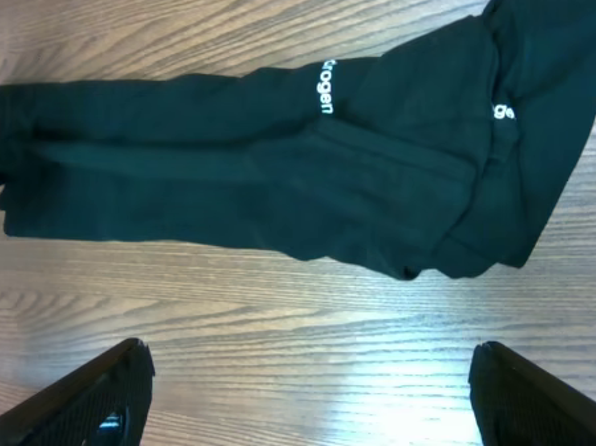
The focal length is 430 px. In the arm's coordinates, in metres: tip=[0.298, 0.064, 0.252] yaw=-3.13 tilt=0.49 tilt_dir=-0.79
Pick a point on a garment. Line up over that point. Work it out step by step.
Garment: at (386, 162)
Going straight down, the gripper lands at: (420, 235)
Gap right in the image ≈ -0.025 m
Gap up in the image ≈ 0.050 m
Image right, in the arm's axes = (cos(yaw), sin(yaw)) = (cos(-3.13), sin(-3.13)) = (-1.000, -0.012)
Image up, in the arm's axes = (-sin(yaw), cos(yaw)) = (0.012, -1.000)
Move = gap right * image right + gap up * image up = -0.025 * (-1.000, -0.012) + 0.050 * (0.012, -1.000) = (0.026, -0.050) m
New position = tip + move = (0.298, 0.064) + (0.026, -0.050) = (0.324, 0.014) m
Distance to move = sqrt(0.026^2 + (-0.050)^2) = 0.056 m
Lined up before the move (within 0.02 m)? 0.056 >= 0.02, so no
